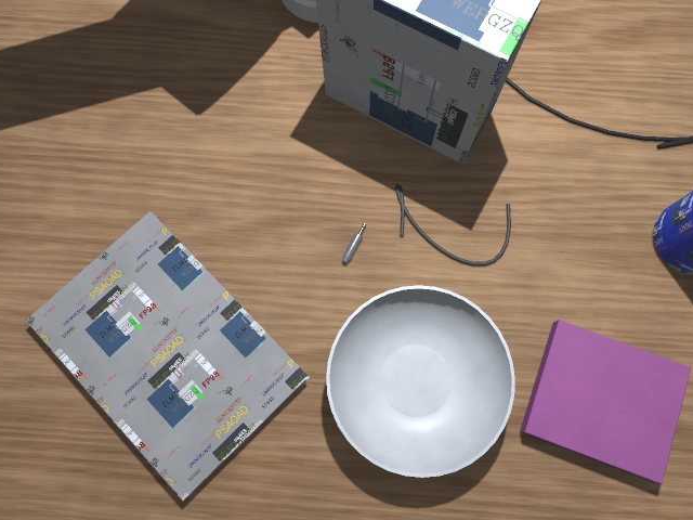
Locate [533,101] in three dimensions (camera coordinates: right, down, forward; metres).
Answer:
(0.198, -0.169, 0.669)

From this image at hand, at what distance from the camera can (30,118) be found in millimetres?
678

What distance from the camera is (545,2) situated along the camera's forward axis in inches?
27.56

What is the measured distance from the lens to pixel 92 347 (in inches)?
23.86

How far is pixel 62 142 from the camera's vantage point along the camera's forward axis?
0.671 m

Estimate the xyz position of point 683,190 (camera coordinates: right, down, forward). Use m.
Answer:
(0.348, -0.072, 0.647)

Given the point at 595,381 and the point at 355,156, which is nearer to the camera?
the point at 595,381

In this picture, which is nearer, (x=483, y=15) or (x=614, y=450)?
(x=483, y=15)

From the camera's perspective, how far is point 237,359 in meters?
0.601

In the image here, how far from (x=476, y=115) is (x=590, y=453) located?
1.054 feet

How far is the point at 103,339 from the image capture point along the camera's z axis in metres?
0.607

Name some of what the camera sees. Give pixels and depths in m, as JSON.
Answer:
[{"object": "plug", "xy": [353, 245], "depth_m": 0.631}, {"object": "bowl", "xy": [420, 381], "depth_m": 0.604}]

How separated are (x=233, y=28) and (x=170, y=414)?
41.4 centimetres

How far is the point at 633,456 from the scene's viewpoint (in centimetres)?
56.9

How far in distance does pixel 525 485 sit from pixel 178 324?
36.0cm

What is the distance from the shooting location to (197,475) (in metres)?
0.578

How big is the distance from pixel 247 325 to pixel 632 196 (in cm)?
41.2
